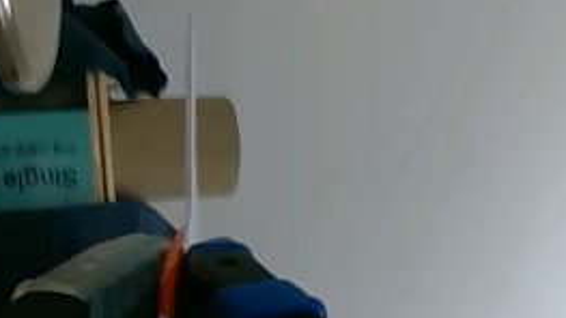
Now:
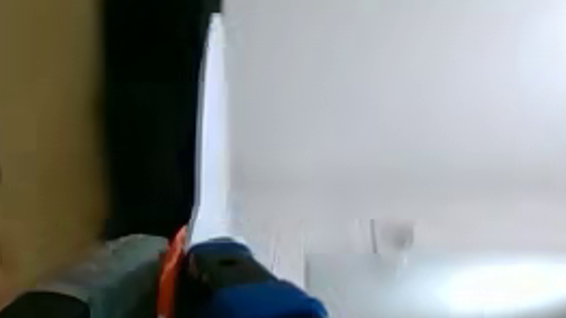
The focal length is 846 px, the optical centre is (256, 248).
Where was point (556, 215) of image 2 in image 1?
out of view
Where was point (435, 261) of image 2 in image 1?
out of view
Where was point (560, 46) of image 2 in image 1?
out of view
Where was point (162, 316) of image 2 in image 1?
on the gripper
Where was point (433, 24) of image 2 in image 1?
out of view
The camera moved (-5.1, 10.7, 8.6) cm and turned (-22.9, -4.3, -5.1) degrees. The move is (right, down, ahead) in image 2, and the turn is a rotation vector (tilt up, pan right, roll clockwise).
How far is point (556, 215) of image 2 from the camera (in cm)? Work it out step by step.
In image 1: out of view, so can't triangulate
Depth ≈ 242.8 cm
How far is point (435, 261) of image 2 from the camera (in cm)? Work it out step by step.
In image 1: out of view, so can't triangulate
Depth ≈ 244.3 cm
